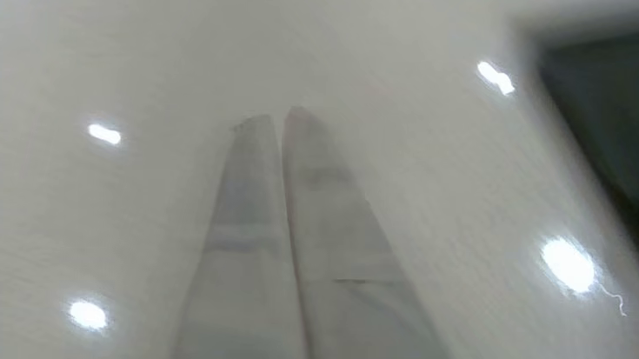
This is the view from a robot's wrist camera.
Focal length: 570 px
(1) is the point at (412, 5) more distant from the lens than the point at (144, 255)
(yes/no)
Solution: yes
(2) What's the z-distance of the tray located at (626, 81) from the camera?
Solution: 353 mm
(3) Say the depth of the point at (181, 227).
Solution: 320 mm
(4) The point at (181, 227) is how far from the point at (144, 255)?
Solution: 27 mm
(5) Find the depth of the point at (584, 202).
Solution: 320 mm
(6) Give the 3D distance separating the tray located at (626, 81) and the point at (188, 184).
Solution: 261 mm
(7) Let me know whether the point at (422, 251) is farther from the camera than 500 mm. (yes/no)
Solution: no
